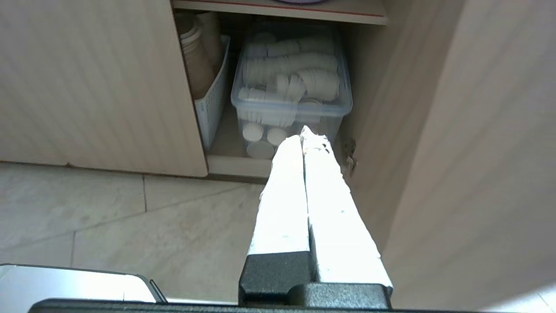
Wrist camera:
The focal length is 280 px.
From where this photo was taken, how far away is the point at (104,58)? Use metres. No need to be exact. 0.53 m
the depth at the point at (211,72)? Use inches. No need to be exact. 30 in
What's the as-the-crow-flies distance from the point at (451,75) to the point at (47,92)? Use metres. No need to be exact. 0.78 m
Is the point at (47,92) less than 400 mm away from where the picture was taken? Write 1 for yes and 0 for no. 0
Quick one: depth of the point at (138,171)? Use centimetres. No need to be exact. 84 cm
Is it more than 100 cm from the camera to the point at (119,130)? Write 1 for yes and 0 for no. 0
